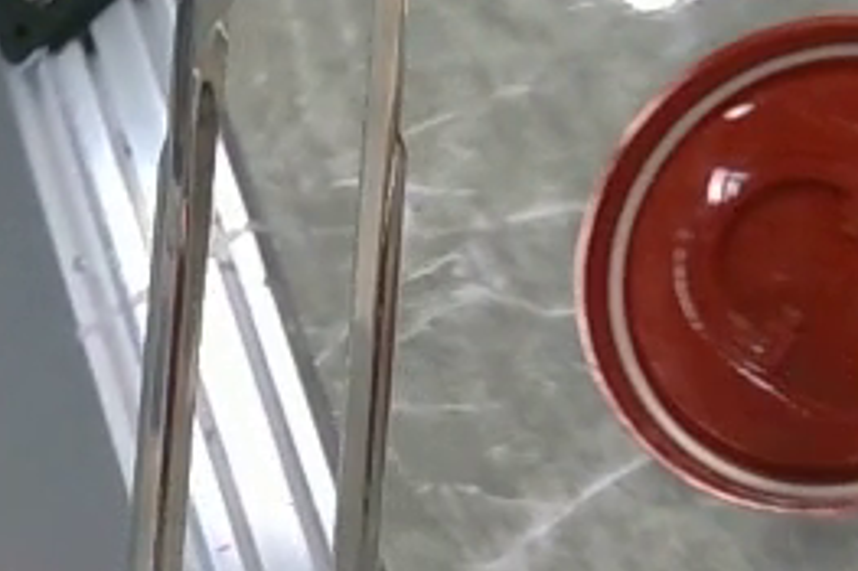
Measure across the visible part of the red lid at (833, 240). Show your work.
Actual size ≈ 11.7 cm
Edge pixels: (833, 17), (833, 510)
Size in the image = 510 − 17 = 493 px
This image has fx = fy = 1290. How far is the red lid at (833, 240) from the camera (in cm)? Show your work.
Depth = focal length × actual size ÷ size in the image = 1290 × 11.7 ÷ 493 = 30.6 cm
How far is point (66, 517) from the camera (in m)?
0.497
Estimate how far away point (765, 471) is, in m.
0.319
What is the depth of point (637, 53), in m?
0.345
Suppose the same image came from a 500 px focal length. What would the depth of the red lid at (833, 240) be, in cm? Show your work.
Depth = focal length × actual size ÷ size in the image = 500 × 11.7 ÷ 493 = 11.9 cm
